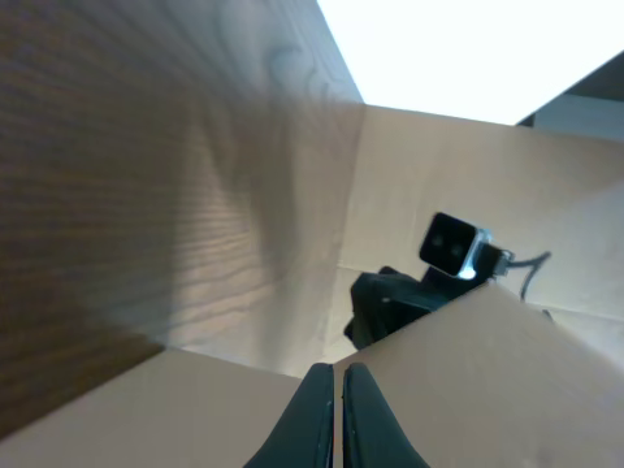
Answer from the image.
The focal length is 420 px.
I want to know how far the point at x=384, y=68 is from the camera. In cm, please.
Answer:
70.8 cm
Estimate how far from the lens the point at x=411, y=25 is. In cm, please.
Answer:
53.1 cm
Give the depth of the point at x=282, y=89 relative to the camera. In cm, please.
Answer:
42.0 cm
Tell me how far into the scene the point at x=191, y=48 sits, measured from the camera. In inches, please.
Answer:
9.9 in
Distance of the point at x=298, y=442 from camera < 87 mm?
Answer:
yes
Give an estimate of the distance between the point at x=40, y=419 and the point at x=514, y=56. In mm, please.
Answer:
618 mm
